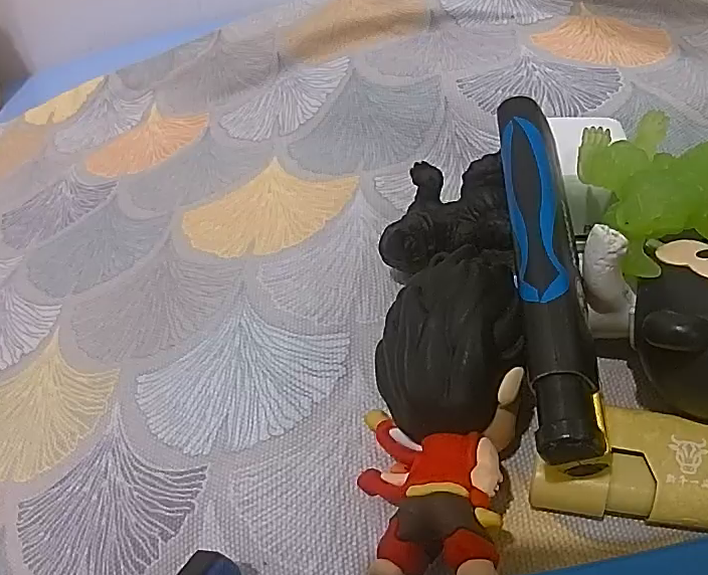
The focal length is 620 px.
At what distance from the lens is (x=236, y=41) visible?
0.796ft

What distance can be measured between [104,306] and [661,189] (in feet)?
0.486

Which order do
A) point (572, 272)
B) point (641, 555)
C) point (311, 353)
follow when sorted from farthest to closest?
1. point (311, 353)
2. point (572, 272)
3. point (641, 555)

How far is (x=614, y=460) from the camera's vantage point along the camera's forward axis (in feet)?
0.328

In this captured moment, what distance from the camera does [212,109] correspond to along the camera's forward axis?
232 mm

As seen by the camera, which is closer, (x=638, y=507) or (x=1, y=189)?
(x=638, y=507)

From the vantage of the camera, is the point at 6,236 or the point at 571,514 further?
the point at 6,236

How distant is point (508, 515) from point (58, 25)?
378 millimetres

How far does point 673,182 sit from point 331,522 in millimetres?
100

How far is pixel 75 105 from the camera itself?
26.4 centimetres

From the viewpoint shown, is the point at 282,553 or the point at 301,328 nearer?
the point at 282,553

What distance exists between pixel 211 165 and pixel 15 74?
0.835 feet

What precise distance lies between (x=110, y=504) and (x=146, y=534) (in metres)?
0.013

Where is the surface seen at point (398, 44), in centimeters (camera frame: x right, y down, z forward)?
(1.2, -8.9, 21.4)

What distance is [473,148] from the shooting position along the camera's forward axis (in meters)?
0.176

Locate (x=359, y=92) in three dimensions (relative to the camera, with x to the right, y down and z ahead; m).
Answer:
(0.000, -0.067, 0.206)

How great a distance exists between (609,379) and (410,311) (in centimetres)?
4.5

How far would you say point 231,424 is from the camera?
5.25 inches

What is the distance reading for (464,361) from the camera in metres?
0.115

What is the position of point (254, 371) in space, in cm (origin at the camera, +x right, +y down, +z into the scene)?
(-2.3, 1.9, 14.2)

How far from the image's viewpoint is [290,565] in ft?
0.355

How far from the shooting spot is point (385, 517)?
11.1 cm

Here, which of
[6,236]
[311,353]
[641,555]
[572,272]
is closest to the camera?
[641,555]
